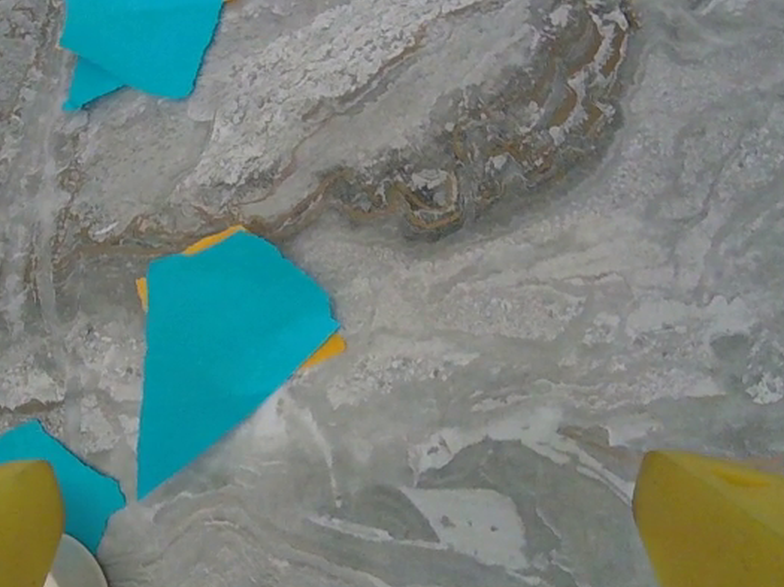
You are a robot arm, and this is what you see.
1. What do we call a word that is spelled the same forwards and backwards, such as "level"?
A word like that is called a palindrome.
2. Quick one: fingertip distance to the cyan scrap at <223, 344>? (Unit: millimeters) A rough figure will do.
108
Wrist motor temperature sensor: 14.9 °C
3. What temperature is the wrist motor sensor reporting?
14.9 °C
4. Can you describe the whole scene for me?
The camera looks down on a grey, marbled surface with several torn-looking cyan pieces along the left side, and bits of orange show from under the middle one. Two yellow gripper fingers poke in at the lower corners, and part of a pale, rounded object shows at the bottom left.
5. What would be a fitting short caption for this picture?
Bright scraps scattered beneath a robot's gripper.
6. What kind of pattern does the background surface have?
It has a swirling, stone-like pattern of veins in greys, whites and browns.
